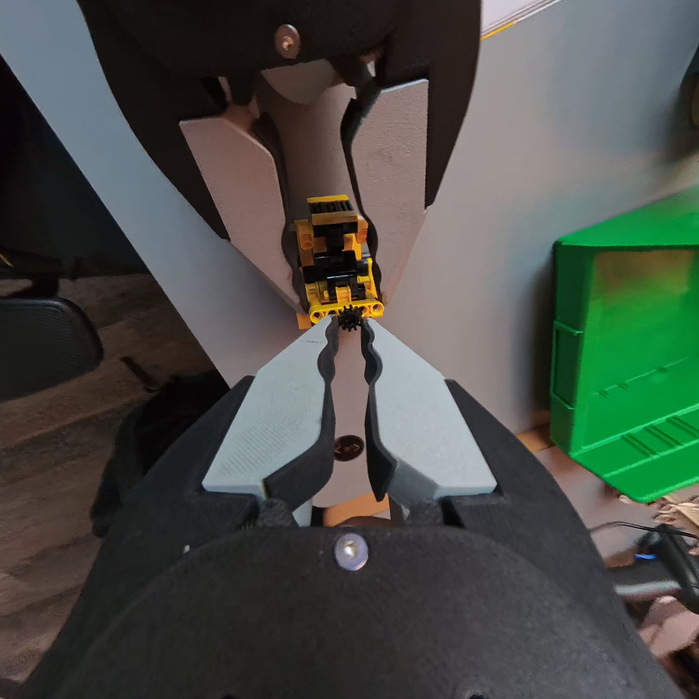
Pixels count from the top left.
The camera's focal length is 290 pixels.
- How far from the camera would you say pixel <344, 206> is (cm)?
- roughly 16.5 centimetres
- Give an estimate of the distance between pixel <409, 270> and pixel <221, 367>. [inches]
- roughly 6.3 inches
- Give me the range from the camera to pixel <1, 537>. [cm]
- roughly 117.1 centimetres
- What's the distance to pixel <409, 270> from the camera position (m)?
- roughly 0.218 metres
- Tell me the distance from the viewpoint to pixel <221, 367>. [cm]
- roughly 22.5 centimetres
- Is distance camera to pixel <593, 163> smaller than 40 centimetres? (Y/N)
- Y
